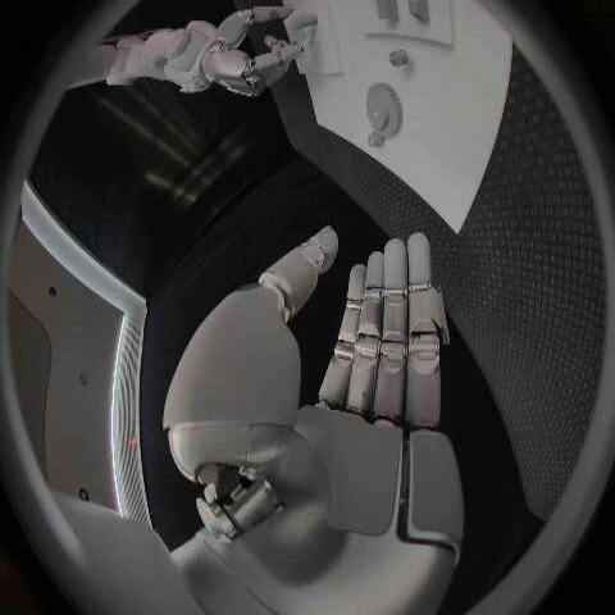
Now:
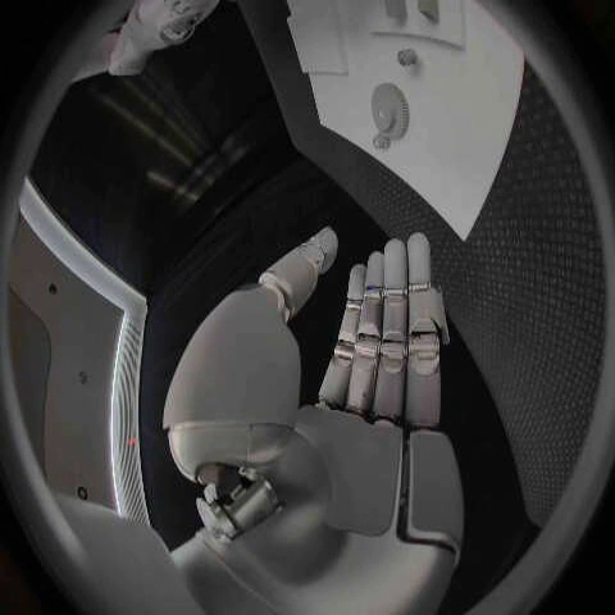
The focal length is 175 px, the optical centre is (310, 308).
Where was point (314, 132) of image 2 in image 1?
[311, 132]
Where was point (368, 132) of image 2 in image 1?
[363, 131]
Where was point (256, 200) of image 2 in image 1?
[255, 200]
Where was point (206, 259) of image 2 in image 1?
[206, 259]
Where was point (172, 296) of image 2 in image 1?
[171, 297]
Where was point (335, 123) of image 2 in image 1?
[331, 123]
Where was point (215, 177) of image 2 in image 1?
[214, 177]
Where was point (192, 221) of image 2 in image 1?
[191, 221]
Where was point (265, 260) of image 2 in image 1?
[265, 260]
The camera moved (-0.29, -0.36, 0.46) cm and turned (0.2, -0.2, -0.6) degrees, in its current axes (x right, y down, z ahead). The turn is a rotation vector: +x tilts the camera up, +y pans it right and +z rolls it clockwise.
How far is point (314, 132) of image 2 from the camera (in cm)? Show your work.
Same point in image 1: (311, 132)
Lens distortion: small
With the camera's turn undone = (311, 132) rotated by (-0.2, 0.2, 0.6) degrees = (313, 133)
Parallax in x = 313 − 314 = -1 px, too small to triangulate
Estimated depth ≈ 40.2 cm
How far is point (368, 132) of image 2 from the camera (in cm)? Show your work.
Same point in image 1: (363, 131)
Lens distortion: too large to triangulate
Estimated depth ≈ 22.6 cm
